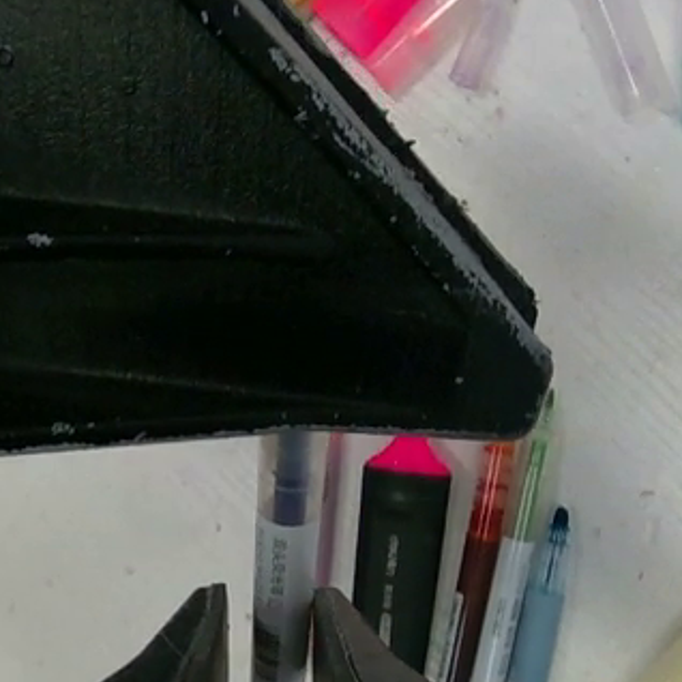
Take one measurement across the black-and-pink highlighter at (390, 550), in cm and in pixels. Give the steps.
Real span ≈ 2.6 cm
Edge pixels: (357, 546), (440, 558)
Span in the image = sqrt((440 - 357)^2 + (558 - 546)^2) = 84 px
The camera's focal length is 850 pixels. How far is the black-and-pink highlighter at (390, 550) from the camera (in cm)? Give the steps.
Depth = focal length * real span / span in the image = 850 * 2.6 / 84 = 26.3 cm
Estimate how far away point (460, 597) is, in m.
0.257
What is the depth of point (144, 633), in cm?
30.8
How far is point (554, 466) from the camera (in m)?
0.253
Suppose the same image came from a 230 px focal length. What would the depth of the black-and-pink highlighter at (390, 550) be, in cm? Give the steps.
Depth = focal length * real span / span in the image = 230 * 2.6 / 84 = 7.1 cm
